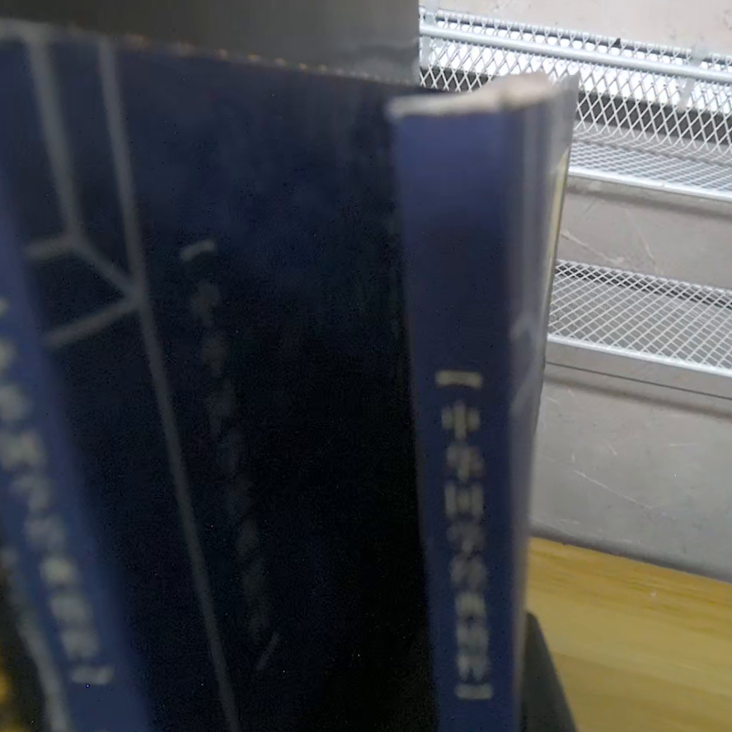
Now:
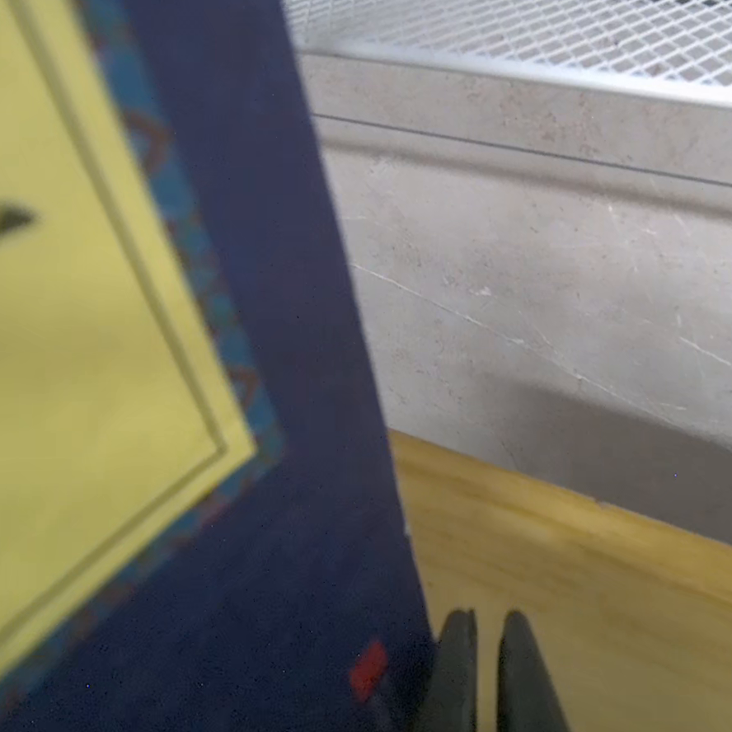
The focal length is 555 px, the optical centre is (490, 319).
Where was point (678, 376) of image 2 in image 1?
[573, 498]
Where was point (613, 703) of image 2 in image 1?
[589, 623]
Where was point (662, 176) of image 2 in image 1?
[560, 367]
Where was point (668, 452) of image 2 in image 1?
hidden
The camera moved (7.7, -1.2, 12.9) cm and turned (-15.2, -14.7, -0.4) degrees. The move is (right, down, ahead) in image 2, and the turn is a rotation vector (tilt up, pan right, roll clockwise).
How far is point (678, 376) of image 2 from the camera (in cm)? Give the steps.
Match in image 1: (573, 498)
Lens distortion: small, but non-square pixels can throw off triangulation
Depth ≈ 30.6 cm
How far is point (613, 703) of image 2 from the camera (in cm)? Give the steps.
Match in image 1: (589, 623)
Lens distortion: small, but non-square pixels can throw off triangulation
Depth ≈ 10.4 cm
